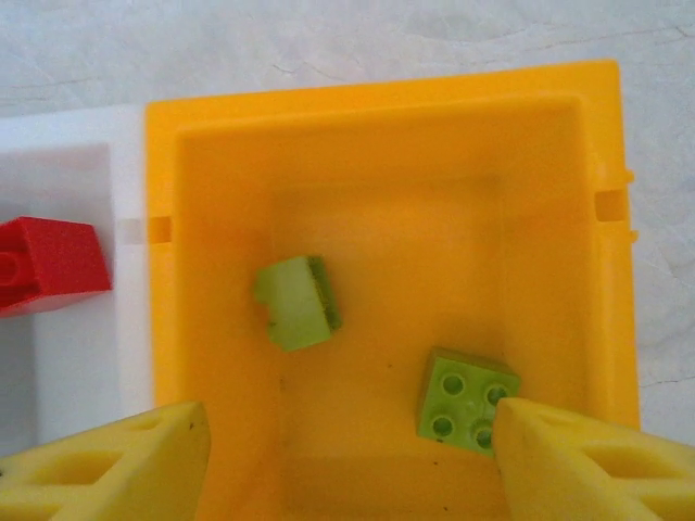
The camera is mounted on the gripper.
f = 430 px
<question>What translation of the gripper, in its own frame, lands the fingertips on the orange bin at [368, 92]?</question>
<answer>0.005 m to the right, 0.063 m up, 0.047 m forward</answer>
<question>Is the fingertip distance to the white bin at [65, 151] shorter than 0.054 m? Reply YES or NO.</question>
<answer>NO</answer>
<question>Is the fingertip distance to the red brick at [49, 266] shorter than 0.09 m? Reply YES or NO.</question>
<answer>NO</answer>
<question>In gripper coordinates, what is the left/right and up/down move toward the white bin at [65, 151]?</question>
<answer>0.082 m to the left, 0.047 m up</answer>
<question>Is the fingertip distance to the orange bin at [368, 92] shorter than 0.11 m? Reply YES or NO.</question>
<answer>YES</answer>
